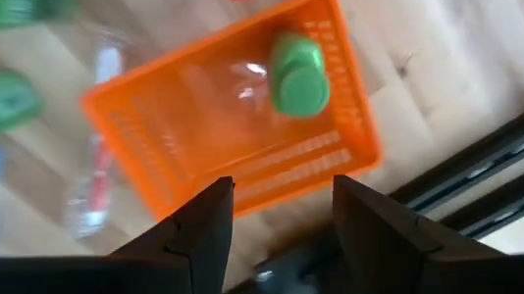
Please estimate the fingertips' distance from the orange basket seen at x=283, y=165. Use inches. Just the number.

5.2

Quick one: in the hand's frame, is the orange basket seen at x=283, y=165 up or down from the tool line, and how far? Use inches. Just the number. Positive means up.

-2.0

